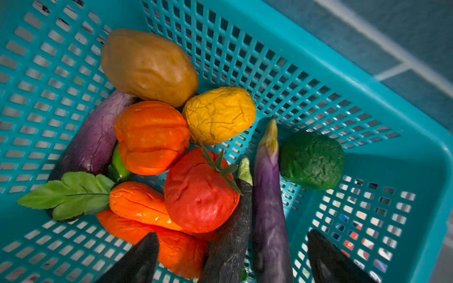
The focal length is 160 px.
Work out the vector from the gripper's fingertips to the purple eggplant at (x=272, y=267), giving x, y, z in millimeters along the camera axes x right, y down, z forward.
Answer:
(45, 67, 72)
Assuming the axes x right, y down, z forward, what is the location of the green vegetable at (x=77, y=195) in millimeters relative to the camera?
Answer:
(-146, 42, 152)
vector from the fingertips to the orange pumpkin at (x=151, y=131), camera axes (x right, y down, z forward), in millimeters?
Answer:
(-65, -64, 39)
